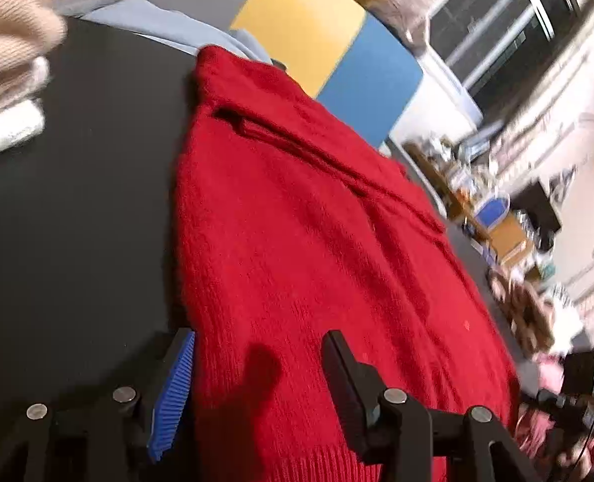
The Euclidean distance from the red knitted sweater at (316, 256) to the light blue garment at (147, 19) measures seventy-two centimetres.
The red knitted sweater at (316, 256) lies at roughly nineteen centimetres from the camera.
The vector from point (381, 340) to the chair at (301, 22) has a length of one hundred centimetres.
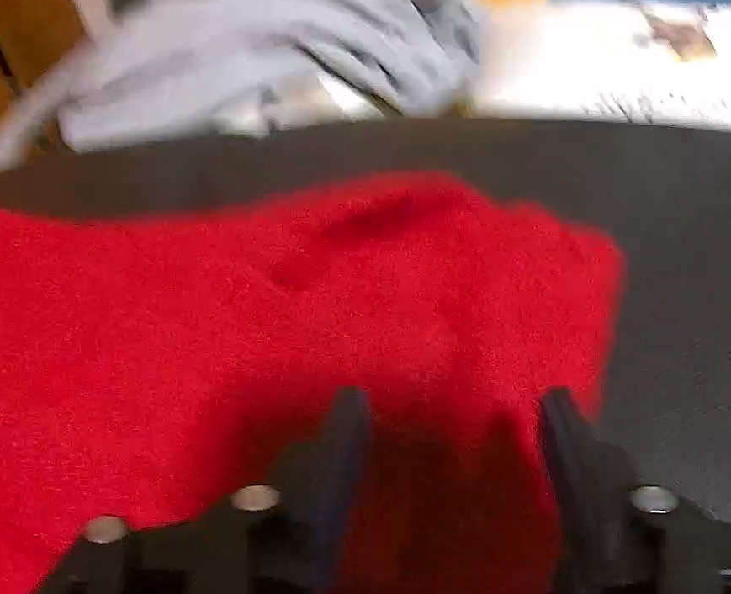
The Euclidean distance from the pale blue-grey cloth at (284, 43) to the fuzzy red knitted garment at (200, 363) measures fifty-two centimetres.
The pale blue-grey cloth at (284, 43) lies at roughly fifty-eight centimetres from the camera.
The vector from point (685, 529) to point (413, 80) has a length of sixty-one centimetres.
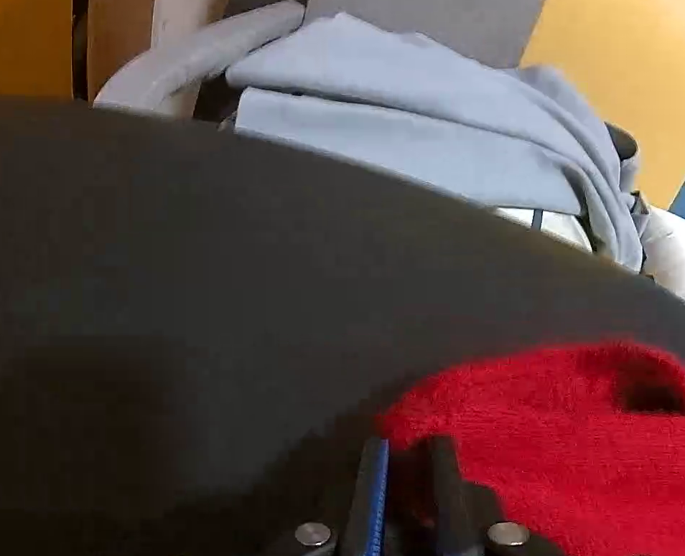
The Euclidean distance from point (205, 16) to point (315, 140) measures seventy-seven centimetres.
Point (421, 71) lies at roughly fifty-two centimetres from the camera.
The vector from point (287, 411) to point (421, 71) has a length of fifty centimetres.
